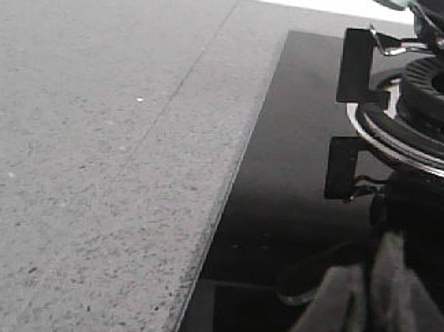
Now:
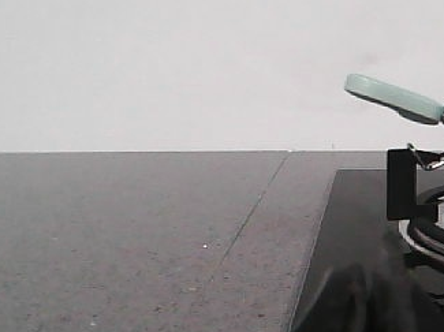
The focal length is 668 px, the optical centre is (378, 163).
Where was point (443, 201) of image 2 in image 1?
[396, 85]
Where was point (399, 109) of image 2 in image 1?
out of view
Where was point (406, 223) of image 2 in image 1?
[354, 107]
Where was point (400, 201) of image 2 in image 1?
[353, 83]
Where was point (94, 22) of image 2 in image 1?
out of view
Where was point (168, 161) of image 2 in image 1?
out of view
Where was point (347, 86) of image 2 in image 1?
out of view
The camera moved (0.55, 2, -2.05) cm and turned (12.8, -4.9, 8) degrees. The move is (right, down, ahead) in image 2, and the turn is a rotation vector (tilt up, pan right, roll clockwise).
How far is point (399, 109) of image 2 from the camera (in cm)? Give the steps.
In image 1: out of view, so can't triangulate
Depth ~ 39.7 cm
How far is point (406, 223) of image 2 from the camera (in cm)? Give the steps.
In image 1: (354, 107)
Lens distortion: small
With the camera's turn undone = (354, 107) rotated by (-12.8, 4.9, -8) degrees = (414, 256)
Parallax in y = 256 - 223 = 33 px
Pixels from centre = 256 - 163 = 93 px
Depth = (focal length * move down - pixels from centre * move ahead) / parallax = (668 * 2 - 93 * (-2.05)) / 33 = (1336 - (-190.65)) / 33 = 1526.65 / 33 = 46.3 cm
